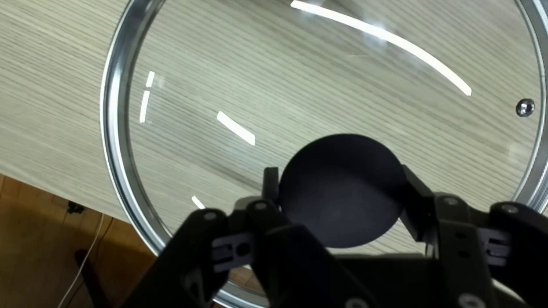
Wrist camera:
So how far away from us is the spot at pixel column 299, row 92 in this picture? Measure in m.
0.289

Depth to the spot at pixel column 338, row 173, please. Measure in m.
0.140

Would the spot at pixel column 81, row 150 be farther from the viewpoint than the spot at pixel column 274, row 42?
yep

